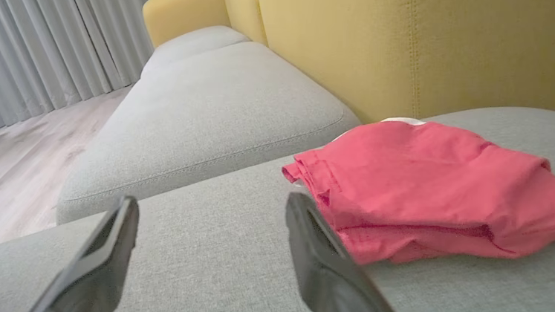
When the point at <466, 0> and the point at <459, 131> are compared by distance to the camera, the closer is the point at <459, 131>.
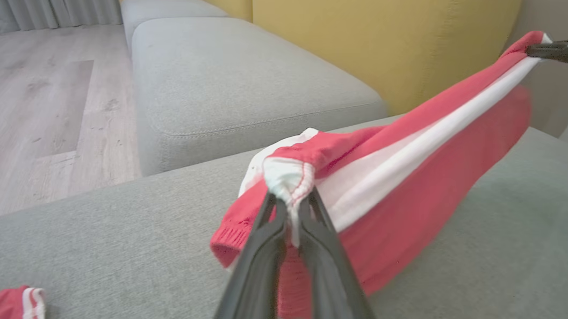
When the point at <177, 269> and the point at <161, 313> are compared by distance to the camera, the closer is the point at <161, 313>.
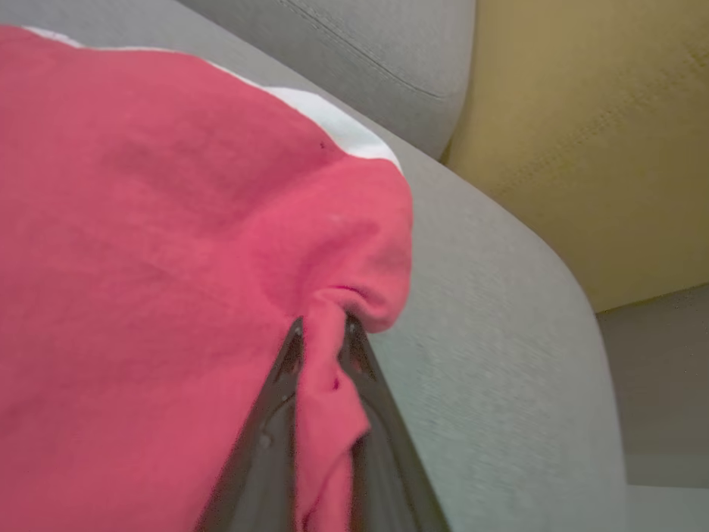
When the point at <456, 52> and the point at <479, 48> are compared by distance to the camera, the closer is the point at <456, 52>.
